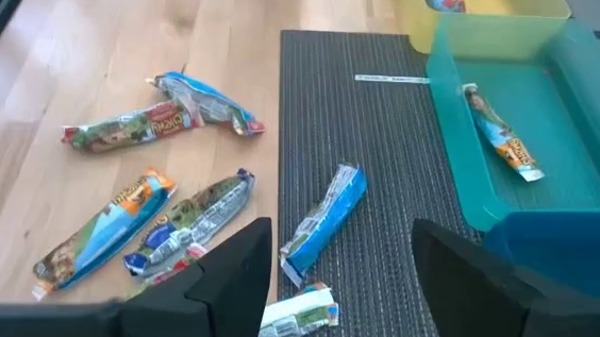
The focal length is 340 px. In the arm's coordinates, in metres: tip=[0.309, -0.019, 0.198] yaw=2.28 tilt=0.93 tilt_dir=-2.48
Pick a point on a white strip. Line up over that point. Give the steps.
White strip: pixel (367, 78)
Where the gripper would land: (309, 335)
Offset right in the picture ≈ 0.073 m
Offset up in the picture ≈ 0.301 m
Picture right, in the arm's axes = (cos(yaw), sin(yaw)) = (cos(2.28), sin(2.28)) = (-0.651, 0.759)
Picture up, in the arm's axes = (-sin(yaw), cos(yaw)) = (-0.759, -0.651)
Move = offset right × picture right + offset up × picture up = 0.073 × (-0.651, 0.759) + 0.301 × (-0.759, -0.651) = (-0.276, -0.141) m
Target = tip + move = (0.309, -0.019) + (-0.276, -0.141) = (0.033, -0.160) m
Distance to move = √((-0.276)² + (-0.141)²) = 0.310 m
Lined up before the move (within 0.02 m)? 0.310 ≥ 0.02, so no
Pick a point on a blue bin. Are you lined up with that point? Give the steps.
Blue bin: pixel (586, 248)
Where the gripper would land: (309, 335)
Offset right in the picture ≈ 0.275 m
Offset up in the picture ≈ 0.081 m
Picture right, in the arm's axes = (cos(yaw), sin(yaw)) = (cos(2.28), sin(2.28)) = (-0.651, 0.759)
Picture up, in the arm's axes = (-sin(yaw), cos(yaw)) = (-0.759, -0.651)
Move = offset right × picture right + offset up × picture up = 0.275 × (-0.651, 0.759) + 0.081 × (-0.759, -0.651) = (-0.241, 0.156) m
Target = tip + move = (0.309, -0.019) + (-0.241, 0.156) = (0.068, 0.137) m
Distance to move = √((-0.241)² + 0.156²) = 0.287 m
Lined up (within 0.02 m)? 0.287 ≥ 0.02, so no
